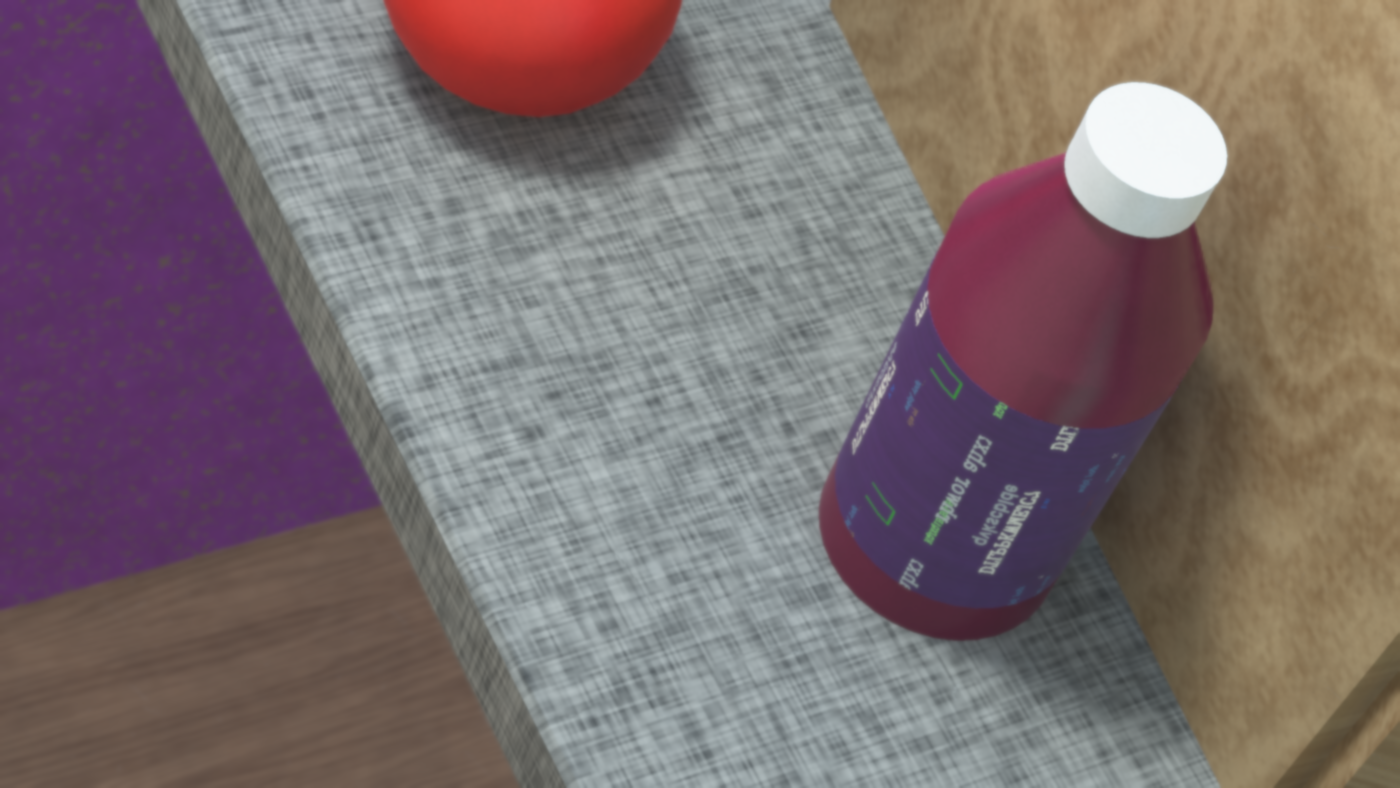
- Find the distance between the surface at (1214, 365) and the bottle at pixel (1028, 372). (in m) Number only.
= 0.067
- the depth at the bottle at pixel (1028, 372)? (in m) Number only.
= 0.638
- For my depth test, please say which of the surface at (1115, 491) and the surface at (1039, 207) is the farther object.
= surface at (1115, 491)
